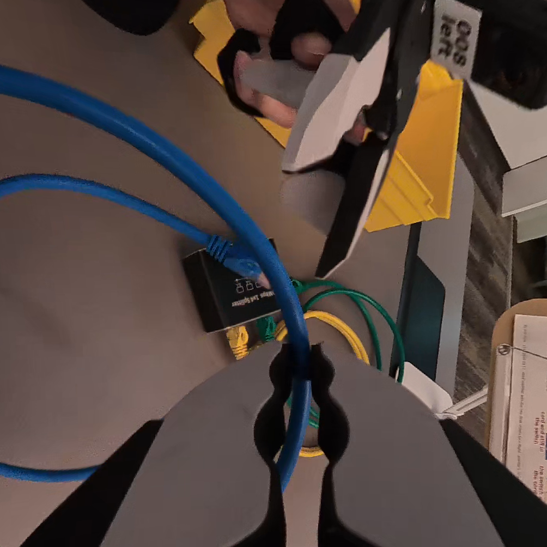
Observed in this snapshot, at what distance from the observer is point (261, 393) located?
0.101 m

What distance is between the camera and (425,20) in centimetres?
27.6

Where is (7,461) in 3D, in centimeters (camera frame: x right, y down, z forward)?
(-15.2, 10.9, 24.7)

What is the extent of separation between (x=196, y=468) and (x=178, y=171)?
0.247 feet

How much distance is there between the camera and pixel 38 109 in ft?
1.067

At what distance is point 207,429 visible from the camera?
9.0cm

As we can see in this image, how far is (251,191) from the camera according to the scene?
1.445ft

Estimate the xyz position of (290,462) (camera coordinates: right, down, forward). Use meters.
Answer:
(0.006, 0.062, 0.132)

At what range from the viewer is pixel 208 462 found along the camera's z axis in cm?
8.0

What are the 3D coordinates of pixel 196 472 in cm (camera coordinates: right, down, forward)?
(-1.4, 3.8, 7.8)

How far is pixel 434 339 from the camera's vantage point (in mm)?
629

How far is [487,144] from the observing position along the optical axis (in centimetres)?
333.8

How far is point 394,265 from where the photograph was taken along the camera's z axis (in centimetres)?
59.1
